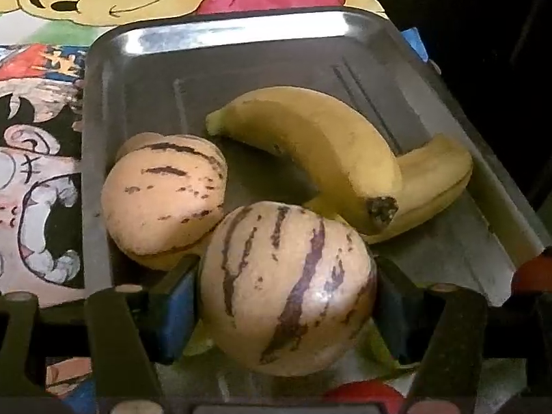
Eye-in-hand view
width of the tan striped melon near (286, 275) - 47 mm
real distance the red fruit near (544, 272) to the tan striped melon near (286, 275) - 115 mm
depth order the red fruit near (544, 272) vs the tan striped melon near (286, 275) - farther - the red fruit
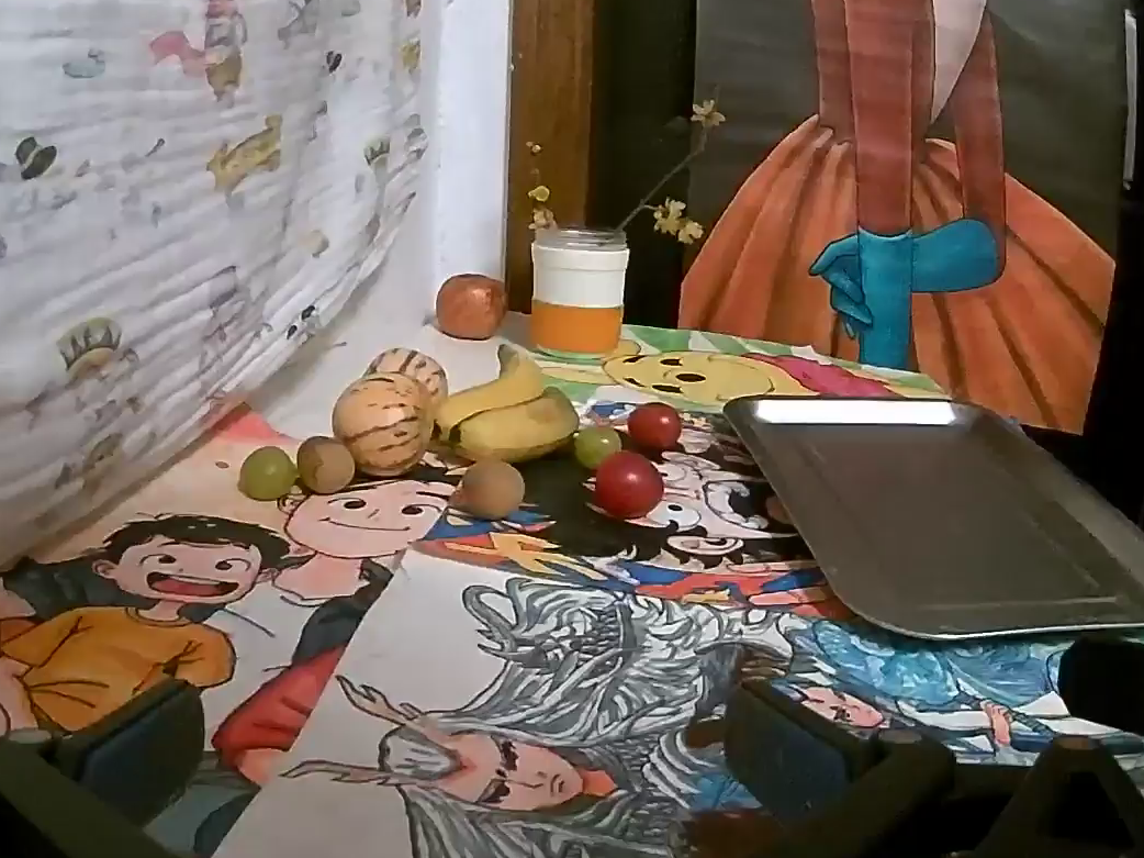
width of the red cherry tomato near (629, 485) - 32 mm
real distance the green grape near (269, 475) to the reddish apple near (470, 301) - 386 mm
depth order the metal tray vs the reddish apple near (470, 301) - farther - the reddish apple
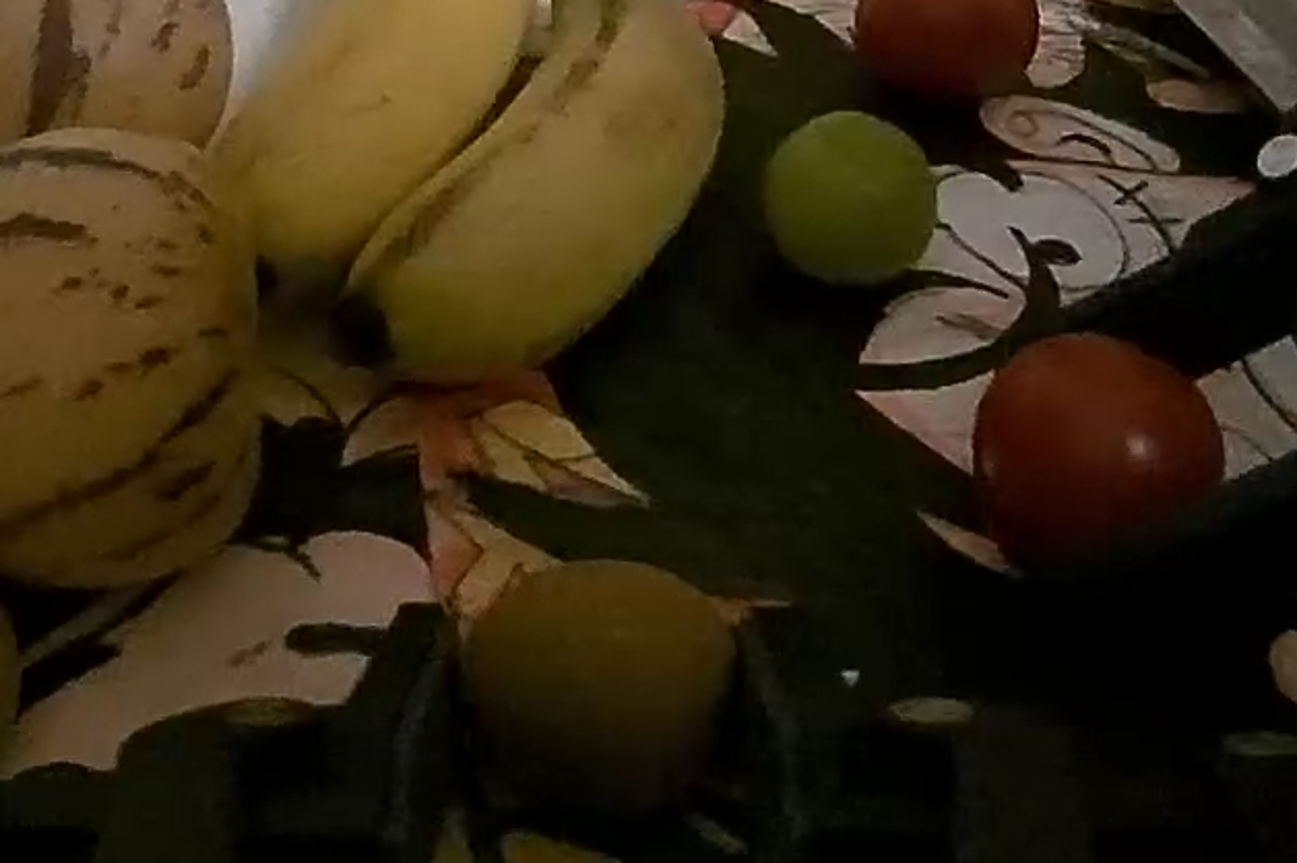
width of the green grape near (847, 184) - 25 mm
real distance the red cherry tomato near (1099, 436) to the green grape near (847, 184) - 60 mm
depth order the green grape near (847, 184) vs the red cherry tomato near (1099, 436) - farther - the green grape
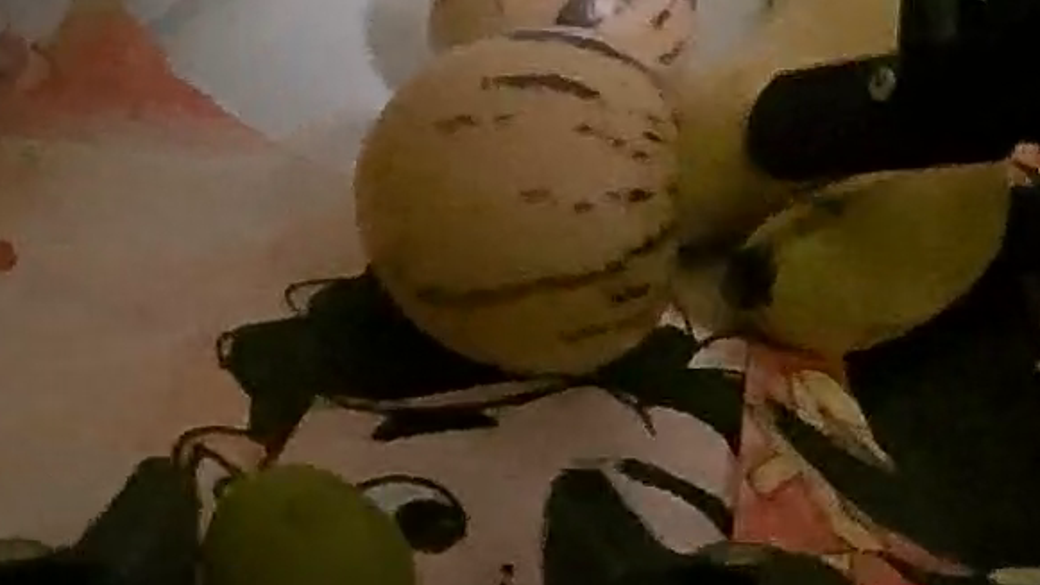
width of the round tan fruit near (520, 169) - 46 mm
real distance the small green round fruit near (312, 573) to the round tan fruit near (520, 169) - 63 mm
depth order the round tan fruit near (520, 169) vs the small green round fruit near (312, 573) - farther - the round tan fruit
